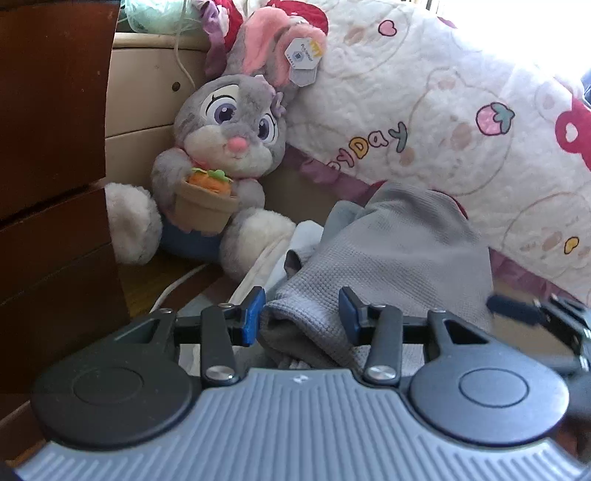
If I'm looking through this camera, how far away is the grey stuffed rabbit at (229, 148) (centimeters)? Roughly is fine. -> approximately 43 cm
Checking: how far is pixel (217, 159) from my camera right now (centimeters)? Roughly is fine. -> approximately 44 cm
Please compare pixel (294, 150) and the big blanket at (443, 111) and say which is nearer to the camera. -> the big blanket at (443, 111)
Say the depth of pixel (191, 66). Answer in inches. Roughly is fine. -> approximately 18 in
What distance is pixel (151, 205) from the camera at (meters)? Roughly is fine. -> approximately 0.39 m
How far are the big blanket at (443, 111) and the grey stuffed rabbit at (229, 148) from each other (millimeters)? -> approximately 392 mm
